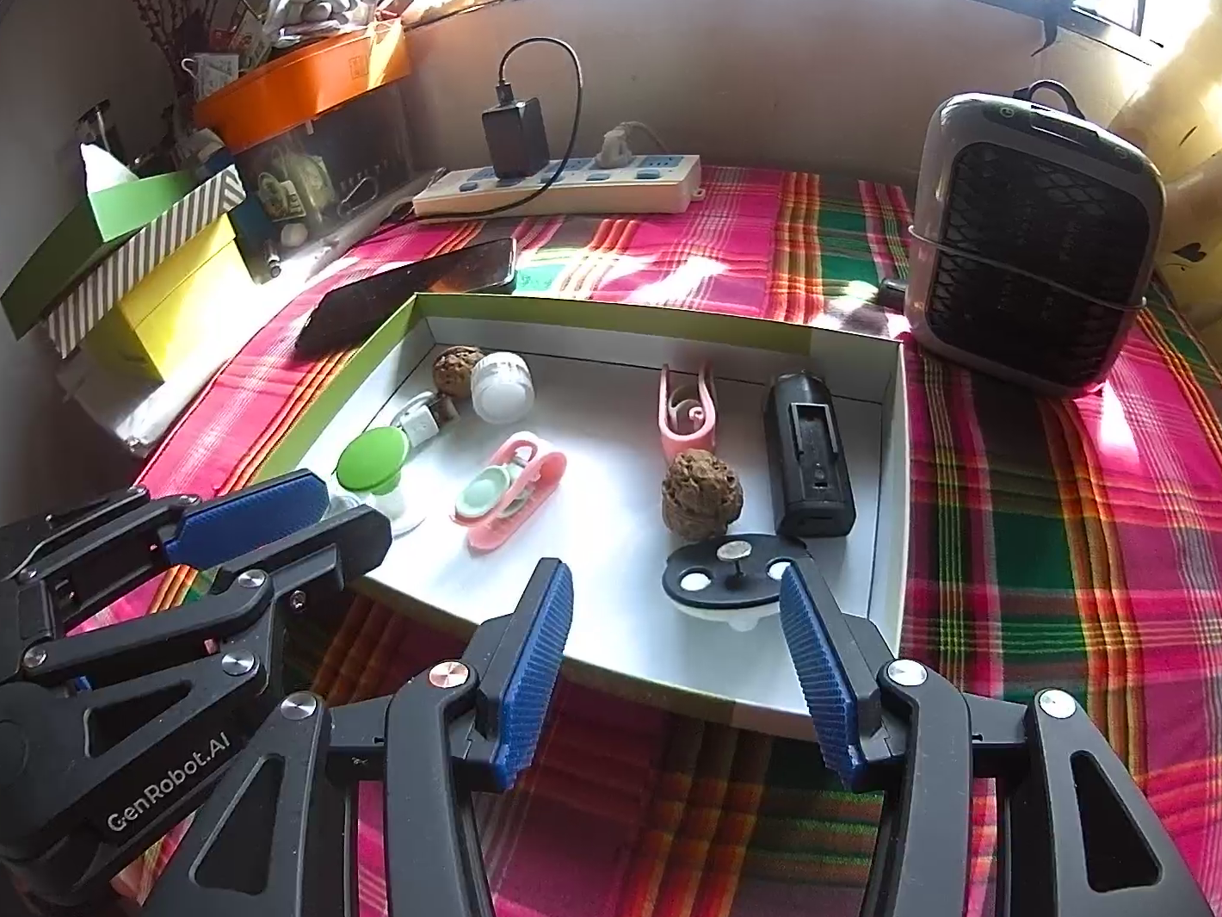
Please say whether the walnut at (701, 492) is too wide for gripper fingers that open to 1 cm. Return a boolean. True
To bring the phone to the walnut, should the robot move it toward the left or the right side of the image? Right.
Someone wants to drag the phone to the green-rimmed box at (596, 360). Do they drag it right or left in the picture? Right.
